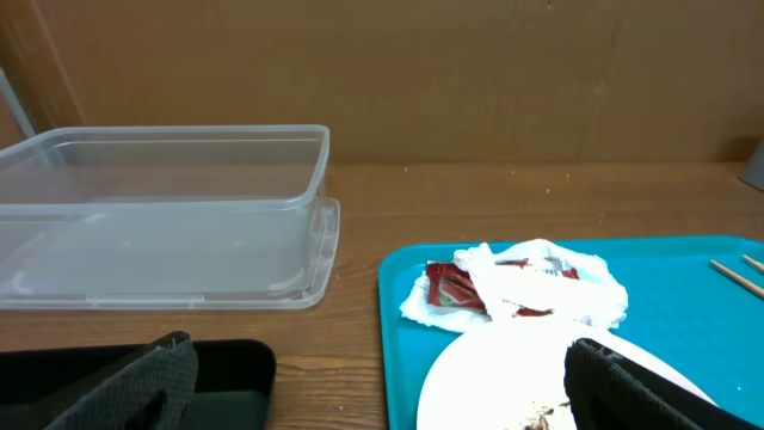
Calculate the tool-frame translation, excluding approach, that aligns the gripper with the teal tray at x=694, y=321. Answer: 26.1 centimeters to the right; 14.9 centimeters down
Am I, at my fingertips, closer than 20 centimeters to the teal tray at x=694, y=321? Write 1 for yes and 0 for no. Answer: 0
